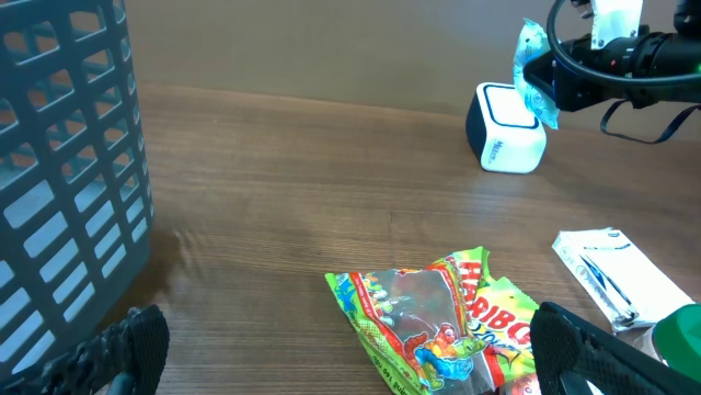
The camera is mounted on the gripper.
Q: Quick one: in the hand's frame, is the green lid up or down from the tool line, and how far in centimeters?
A: 11.9 down
Q: Is the green lid rightward of where the gripper currently is?
A: Yes.
Q: Tool tip moves 20 cm along its heading. Still short of the green lid afterwards?
A: No.
